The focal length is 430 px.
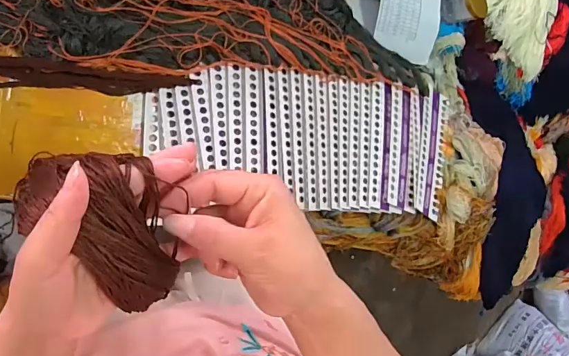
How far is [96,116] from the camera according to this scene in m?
0.537

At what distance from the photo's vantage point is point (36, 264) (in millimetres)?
179

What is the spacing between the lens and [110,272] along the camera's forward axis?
8.31 inches

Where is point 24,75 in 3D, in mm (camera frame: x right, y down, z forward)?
(-330, -145, 481)

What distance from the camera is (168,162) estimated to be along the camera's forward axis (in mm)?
229

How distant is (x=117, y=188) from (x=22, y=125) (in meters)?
0.385

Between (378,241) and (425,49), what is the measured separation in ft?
1.166

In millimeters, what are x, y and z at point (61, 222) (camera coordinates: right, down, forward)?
(-104, 20, 182)

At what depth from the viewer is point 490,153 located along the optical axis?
83.7 cm

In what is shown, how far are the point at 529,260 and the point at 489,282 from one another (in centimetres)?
14.7

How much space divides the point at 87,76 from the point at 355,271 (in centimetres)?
121.6

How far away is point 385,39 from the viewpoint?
0.730 metres

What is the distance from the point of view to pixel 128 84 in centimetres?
54.4

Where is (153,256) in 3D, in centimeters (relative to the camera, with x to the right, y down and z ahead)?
(-7.4, 4.4, 23.3)

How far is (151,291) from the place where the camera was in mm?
238

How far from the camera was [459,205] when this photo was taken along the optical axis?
76.4cm
